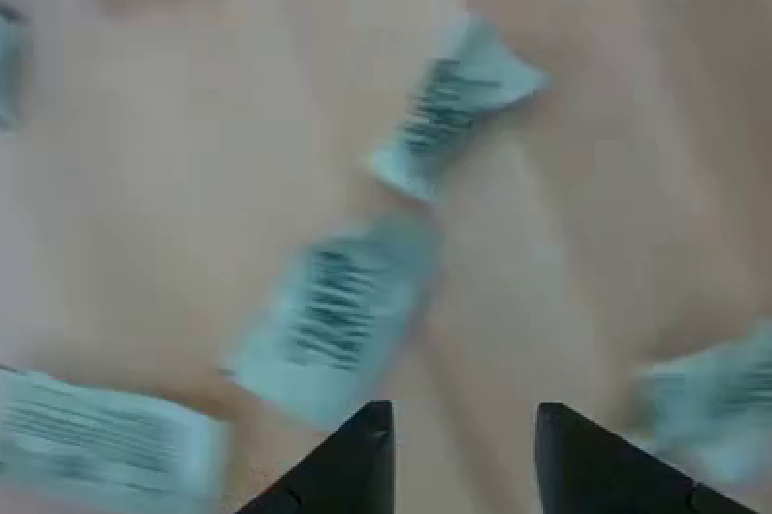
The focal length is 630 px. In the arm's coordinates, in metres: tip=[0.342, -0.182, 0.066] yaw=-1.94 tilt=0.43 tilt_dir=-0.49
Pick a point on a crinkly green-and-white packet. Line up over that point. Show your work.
Crinkly green-and-white packet: at (480, 80)
Going straight down, the gripper lands at: (438, 409)
Gap right in the picture ≈ 0.010 m
Gap up in the picture ≈ 0.083 m
Picture right, in the arm's axes = (cos(yaw), sin(yaw)) = (cos(-1.94), sin(-1.94)) = (-0.361, -0.933)
Picture up, in the arm's axes = (-sin(yaw), cos(yaw)) = (0.933, -0.361)
Move = gap right × picture right + gap up × picture up = 0.010 × (-0.361, -0.933) + 0.083 × (0.933, -0.361) = (0.074, -0.039) m
New position = tip + move = (0.342, -0.182) + (0.074, -0.039) = (0.416, -0.221) m
Distance to move = √(0.074² + (-0.039)²) = 0.084 m
Already lined up (within 0.02 m)? 0.084 ≥ 0.02, so no
